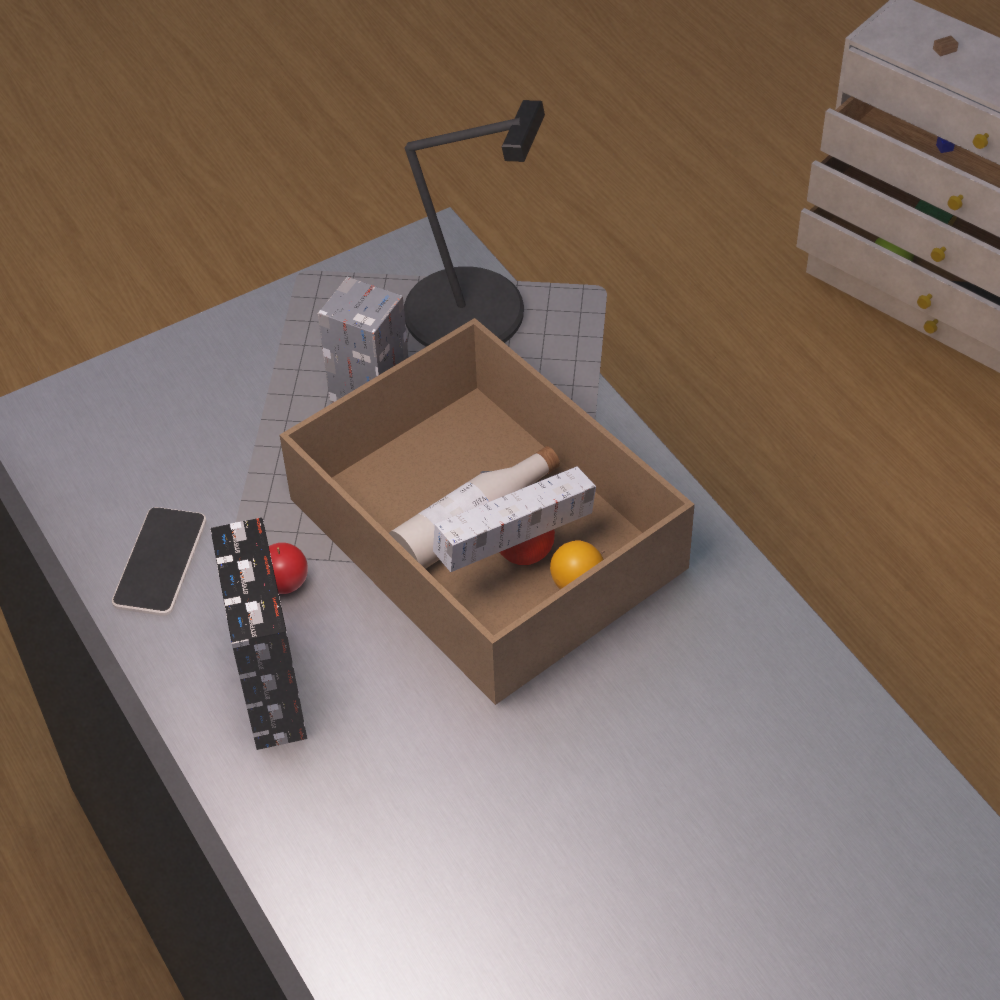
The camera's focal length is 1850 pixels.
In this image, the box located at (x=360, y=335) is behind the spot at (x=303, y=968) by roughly 1.1ft.
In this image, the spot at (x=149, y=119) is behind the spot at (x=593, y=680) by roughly 6.9ft.
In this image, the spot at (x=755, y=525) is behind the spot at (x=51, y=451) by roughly 3.5ft.
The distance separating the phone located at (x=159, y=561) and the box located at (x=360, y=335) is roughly 1.2ft.
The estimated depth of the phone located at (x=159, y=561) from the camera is 7.3ft.
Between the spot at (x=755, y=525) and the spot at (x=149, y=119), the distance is 5.8ft.
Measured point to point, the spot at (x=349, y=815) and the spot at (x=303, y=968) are 0.6ft apart.
